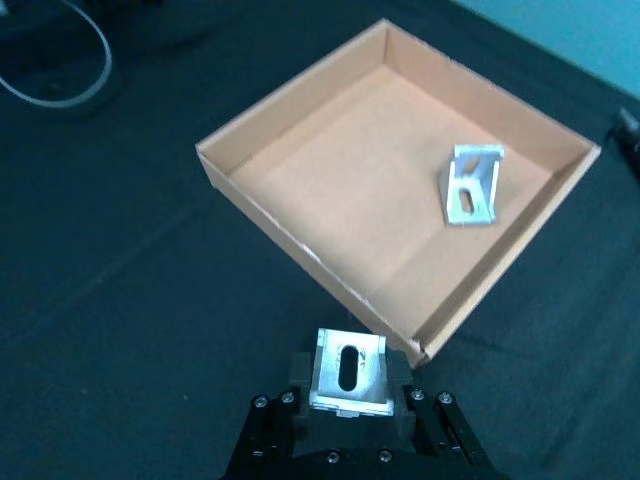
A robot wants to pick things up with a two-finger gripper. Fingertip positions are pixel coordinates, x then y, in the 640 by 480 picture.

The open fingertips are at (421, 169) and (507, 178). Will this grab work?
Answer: Yes

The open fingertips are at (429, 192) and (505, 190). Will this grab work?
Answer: Yes

